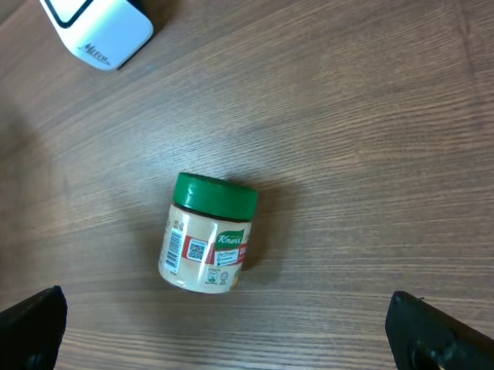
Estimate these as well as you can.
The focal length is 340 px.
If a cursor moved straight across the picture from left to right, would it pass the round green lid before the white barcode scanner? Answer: no
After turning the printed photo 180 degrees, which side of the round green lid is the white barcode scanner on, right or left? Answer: right
